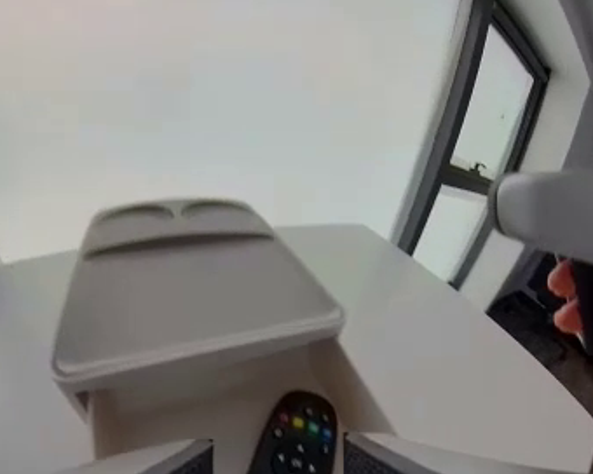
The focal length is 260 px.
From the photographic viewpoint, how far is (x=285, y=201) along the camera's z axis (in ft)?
3.023

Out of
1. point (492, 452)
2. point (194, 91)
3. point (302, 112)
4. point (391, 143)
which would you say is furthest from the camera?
point (391, 143)

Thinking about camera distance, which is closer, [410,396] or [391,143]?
[410,396]

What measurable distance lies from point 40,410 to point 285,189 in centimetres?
84.7

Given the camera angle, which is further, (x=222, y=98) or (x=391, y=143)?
(x=391, y=143)

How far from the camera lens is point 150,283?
17.1 cm

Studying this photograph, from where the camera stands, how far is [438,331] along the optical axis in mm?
313

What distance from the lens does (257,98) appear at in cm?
73.8

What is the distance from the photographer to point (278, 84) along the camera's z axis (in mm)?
749

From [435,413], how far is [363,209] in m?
0.976

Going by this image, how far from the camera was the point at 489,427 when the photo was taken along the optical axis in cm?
18.6

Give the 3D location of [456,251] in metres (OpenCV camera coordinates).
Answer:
(1.086, 0.056, 1.692)

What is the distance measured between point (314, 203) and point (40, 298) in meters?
0.859

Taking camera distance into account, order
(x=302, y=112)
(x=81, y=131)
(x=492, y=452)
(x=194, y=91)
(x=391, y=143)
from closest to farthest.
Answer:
1. (x=492, y=452)
2. (x=81, y=131)
3. (x=194, y=91)
4. (x=302, y=112)
5. (x=391, y=143)

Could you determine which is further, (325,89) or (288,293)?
(325,89)

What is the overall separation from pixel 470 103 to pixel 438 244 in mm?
780

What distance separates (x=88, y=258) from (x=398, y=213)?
1.247 m

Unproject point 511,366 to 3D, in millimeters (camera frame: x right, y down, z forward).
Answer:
(295, 152, 272)

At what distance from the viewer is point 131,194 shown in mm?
664

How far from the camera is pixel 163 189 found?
70.5 centimetres

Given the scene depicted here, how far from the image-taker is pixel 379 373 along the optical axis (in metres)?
0.236

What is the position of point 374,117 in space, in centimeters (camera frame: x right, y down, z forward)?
(27.6, -43.7, 95.3)

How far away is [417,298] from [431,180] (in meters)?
0.920
